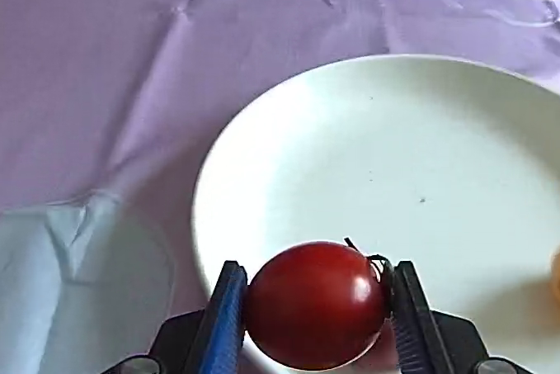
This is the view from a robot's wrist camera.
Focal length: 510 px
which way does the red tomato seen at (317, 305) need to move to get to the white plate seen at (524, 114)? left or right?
Right.
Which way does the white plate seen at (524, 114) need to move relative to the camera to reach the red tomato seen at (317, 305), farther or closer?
Closer.
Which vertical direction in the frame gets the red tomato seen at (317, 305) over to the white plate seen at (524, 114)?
Up.
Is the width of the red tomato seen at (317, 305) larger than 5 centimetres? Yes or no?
No.
